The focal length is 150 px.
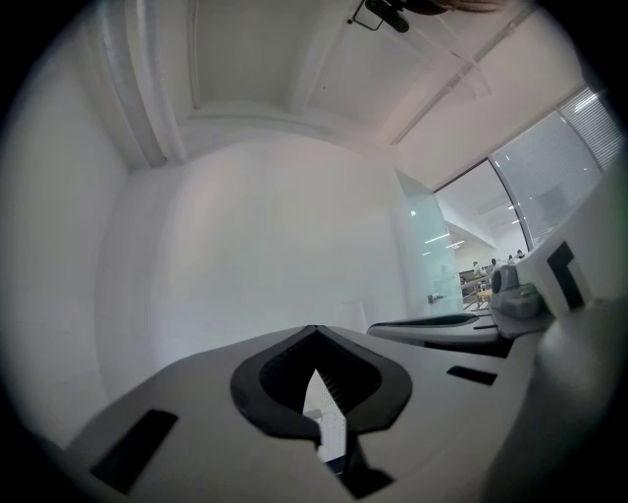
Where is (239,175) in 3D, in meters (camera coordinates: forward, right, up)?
(0.873, -0.497, 0.508)

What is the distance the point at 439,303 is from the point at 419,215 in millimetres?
884

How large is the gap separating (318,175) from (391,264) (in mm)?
897

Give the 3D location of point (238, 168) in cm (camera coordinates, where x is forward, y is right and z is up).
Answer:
(88.4, -51.8, 57.1)

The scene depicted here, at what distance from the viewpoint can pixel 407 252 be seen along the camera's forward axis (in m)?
1.179

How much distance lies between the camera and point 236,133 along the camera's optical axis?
0.965 m

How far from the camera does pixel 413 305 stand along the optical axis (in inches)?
41.44

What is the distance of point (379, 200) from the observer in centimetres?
122.9

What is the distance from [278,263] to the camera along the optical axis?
80.6cm

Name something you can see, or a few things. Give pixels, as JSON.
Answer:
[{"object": "basket", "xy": [324, 414]}]

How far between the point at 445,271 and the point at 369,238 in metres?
1.116

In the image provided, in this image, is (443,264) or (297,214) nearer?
(297,214)

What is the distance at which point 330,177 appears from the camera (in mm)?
1113

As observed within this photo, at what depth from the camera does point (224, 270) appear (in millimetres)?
703

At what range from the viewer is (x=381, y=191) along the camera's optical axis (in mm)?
1282

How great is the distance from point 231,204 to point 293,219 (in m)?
0.396

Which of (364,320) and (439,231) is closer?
(364,320)

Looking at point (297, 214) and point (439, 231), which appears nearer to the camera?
point (297, 214)
